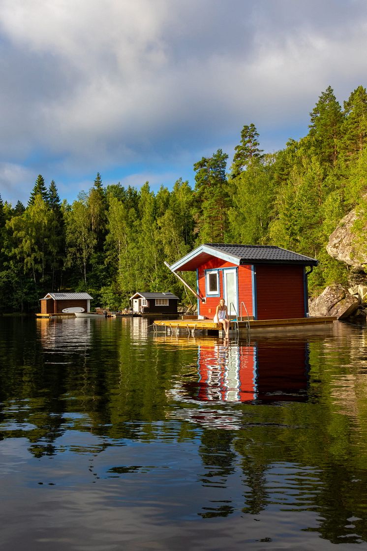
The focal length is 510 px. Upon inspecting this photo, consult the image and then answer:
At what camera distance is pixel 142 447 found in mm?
5746

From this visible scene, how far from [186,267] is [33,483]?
2543cm

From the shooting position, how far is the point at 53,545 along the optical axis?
3.54 m

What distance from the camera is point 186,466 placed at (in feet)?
16.6

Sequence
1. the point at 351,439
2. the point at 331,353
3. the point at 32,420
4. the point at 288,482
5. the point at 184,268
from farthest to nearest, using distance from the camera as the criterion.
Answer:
the point at 184,268
the point at 331,353
the point at 32,420
the point at 351,439
the point at 288,482

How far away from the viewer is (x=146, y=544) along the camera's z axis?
3520 millimetres

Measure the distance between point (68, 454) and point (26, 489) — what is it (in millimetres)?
989

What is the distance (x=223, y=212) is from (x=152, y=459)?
64.7 metres

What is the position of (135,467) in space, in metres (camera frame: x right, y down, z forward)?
(-0.48, 1.91, 5.05)

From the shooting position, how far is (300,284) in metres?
26.8

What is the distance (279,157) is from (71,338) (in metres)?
53.5

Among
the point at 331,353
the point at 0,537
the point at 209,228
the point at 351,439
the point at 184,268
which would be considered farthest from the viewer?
the point at 209,228

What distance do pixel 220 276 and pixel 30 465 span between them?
22403mm

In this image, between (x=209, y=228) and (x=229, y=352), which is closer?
(x=229, y=352)

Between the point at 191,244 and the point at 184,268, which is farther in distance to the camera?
the point at 191,244

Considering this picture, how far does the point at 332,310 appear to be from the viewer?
39719mm

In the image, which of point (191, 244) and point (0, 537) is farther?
point (191, 244)

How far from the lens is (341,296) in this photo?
132 feet

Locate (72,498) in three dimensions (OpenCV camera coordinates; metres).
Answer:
(-0.95, 1.90, 4.33)

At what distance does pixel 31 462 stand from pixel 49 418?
6.81ft

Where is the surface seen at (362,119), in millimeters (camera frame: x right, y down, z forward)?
(20033, -17367, 56625)

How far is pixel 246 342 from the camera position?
20.0 m

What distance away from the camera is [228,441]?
19.2ft
